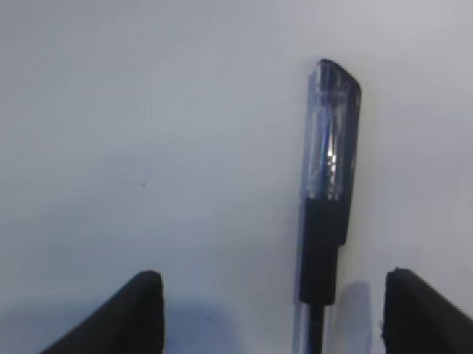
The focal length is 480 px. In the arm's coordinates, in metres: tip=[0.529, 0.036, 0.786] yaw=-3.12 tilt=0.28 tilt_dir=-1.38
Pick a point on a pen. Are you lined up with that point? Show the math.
Pen: pixel (322, 253)
Where the gripper would land: (276, 281)
Offset right in the picture ~ 0.013 m
Offset up in the picture ~ 0.010 m
Picture right, in the arm's axes = (cos(yaw), sin(yaw)) = (cos(-3.12), sin(-3.12)) = (-1.000, -0.022)
Picture up, in the arm's axes = (-sin(yaw), cos(yaw)) = (0.022, -1.000)
Move = offset right * picture right + offset up * picture up = 0.013 * (-1.000, -0.022) + 0.010 * (0.022, -1.000) = (-0.013, -0.010) m
Goal = tip + move = (0.529, 0.036) + (-0.013, -0.010) = (0.516, 0.026) m
Length of the move = sqrt((-0.013)**2 + (-0.010)**2) = 0.016 m
Lined up (within 0.02 m)? 0.016 < 0.02, so yes
